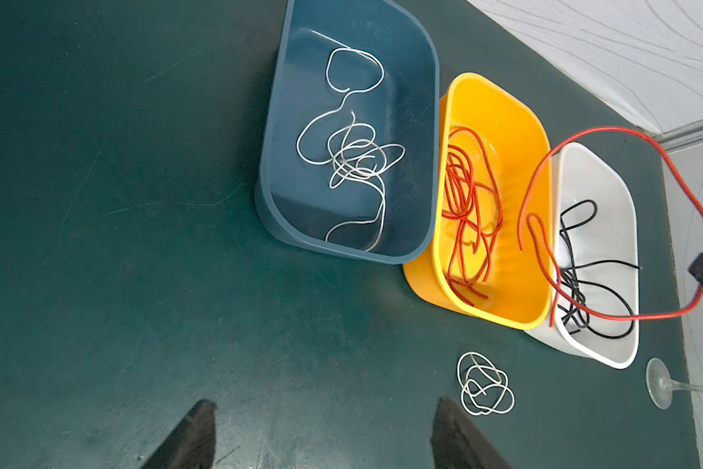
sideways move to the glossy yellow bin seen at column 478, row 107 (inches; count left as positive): -7
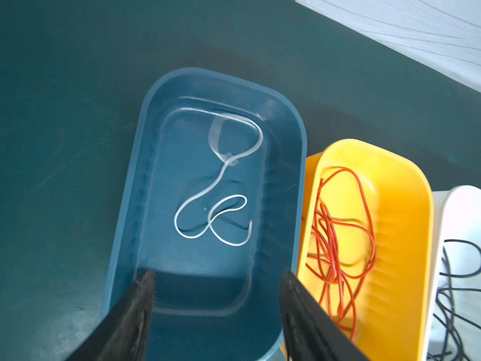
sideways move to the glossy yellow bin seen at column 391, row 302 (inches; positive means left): -8
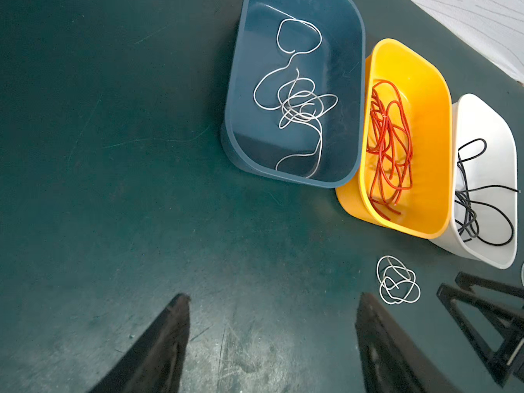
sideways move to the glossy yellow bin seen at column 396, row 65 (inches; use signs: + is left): -7
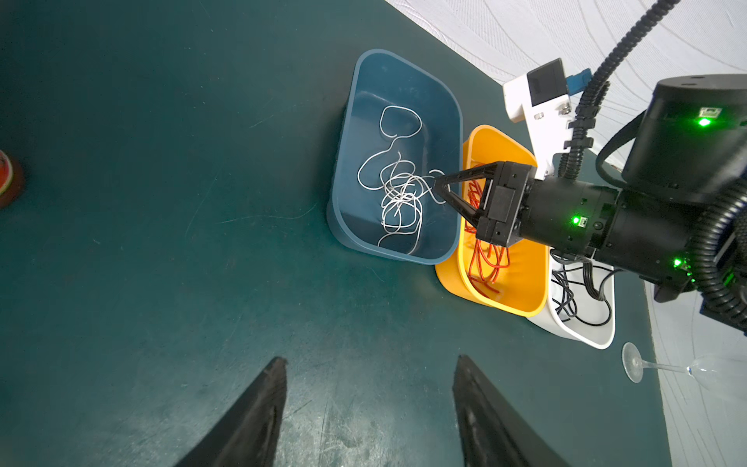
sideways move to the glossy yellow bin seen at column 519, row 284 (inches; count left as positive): -9
